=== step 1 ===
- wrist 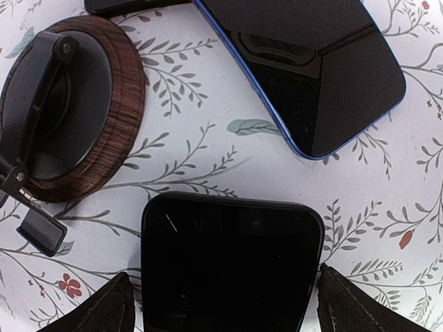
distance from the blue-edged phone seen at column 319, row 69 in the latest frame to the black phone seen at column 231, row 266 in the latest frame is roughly 8.6 cm
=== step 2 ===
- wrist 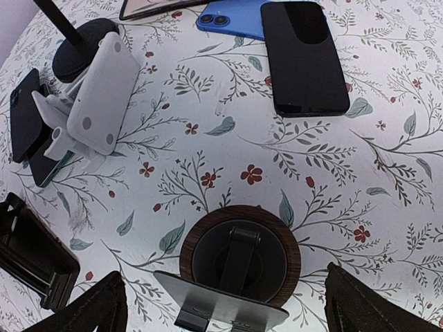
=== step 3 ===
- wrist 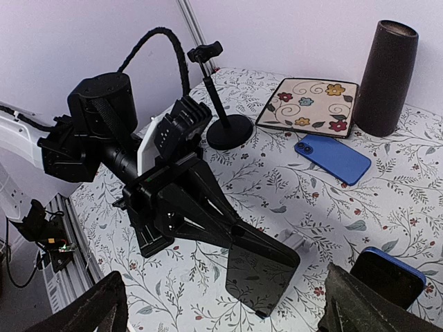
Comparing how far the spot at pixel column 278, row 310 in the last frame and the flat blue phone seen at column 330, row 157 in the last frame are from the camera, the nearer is the spot at pixel column 278, row 310 in the last frame.
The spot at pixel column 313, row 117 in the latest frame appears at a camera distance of 48.3 cm.
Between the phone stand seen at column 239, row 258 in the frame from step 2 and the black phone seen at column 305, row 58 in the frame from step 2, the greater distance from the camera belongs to the black phone.
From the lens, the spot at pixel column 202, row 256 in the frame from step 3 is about 36.4 cm away.
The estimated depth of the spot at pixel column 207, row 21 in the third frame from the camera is 71.0 cm.
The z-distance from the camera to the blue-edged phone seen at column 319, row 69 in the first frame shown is 8.2 cm.
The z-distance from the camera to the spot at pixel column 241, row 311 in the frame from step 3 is 28.5 cm.
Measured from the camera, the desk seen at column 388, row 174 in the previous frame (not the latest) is 17.2 cm away.
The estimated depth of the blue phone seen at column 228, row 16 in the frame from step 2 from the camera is 23.7 cm.
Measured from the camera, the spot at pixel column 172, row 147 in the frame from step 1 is 9.4 cm away.
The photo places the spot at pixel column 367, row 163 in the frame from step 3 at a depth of 36.5 cm.
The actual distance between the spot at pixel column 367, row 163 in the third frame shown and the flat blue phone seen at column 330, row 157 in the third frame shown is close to 6.9 cm.
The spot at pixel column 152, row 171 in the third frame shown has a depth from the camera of 22.0 cm.
